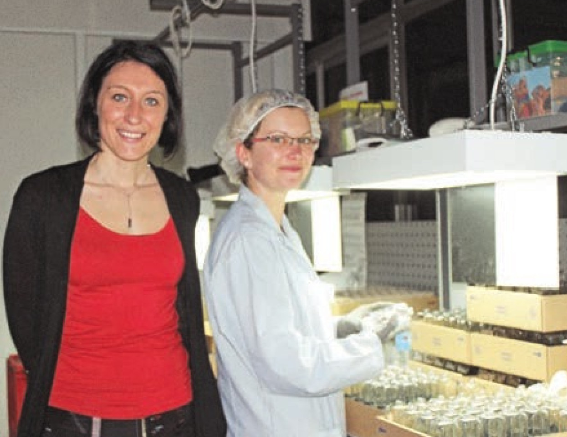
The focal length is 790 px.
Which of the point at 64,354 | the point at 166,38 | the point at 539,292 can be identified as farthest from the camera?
the point at 166,38

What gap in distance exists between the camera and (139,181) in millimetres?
2044

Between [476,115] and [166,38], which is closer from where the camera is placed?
[476,115]

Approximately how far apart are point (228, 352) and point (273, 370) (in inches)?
7.0

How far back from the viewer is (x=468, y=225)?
7.45 feet

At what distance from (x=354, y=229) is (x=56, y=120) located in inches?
80.1

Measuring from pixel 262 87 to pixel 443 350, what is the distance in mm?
2852

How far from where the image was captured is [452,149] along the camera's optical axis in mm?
1614

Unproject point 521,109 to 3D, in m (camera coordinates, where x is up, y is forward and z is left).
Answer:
(0.29, 2.08, -0.62)

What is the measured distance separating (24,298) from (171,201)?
426 mm

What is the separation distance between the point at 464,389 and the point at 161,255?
1.06 m

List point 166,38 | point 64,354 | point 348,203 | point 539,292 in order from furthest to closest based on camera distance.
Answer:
point 166,38
point 348,203
point 539,292
point 64,354

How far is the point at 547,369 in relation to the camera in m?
2.31

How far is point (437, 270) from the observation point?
3565 millimetres

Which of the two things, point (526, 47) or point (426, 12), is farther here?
point (426, 12)

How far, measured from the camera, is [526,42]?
4308 mm

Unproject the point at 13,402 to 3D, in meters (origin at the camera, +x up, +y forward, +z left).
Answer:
(-0.96, 4.11, 1.40)

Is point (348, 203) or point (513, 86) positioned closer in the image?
point (513, 86)

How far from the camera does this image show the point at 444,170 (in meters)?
1.64

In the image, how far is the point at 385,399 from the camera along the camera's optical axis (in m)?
2.34

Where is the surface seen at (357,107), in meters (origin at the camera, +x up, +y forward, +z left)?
(0.39, 2.78, -0.26)

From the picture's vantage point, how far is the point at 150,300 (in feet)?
6.11

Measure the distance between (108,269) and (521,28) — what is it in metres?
3.63
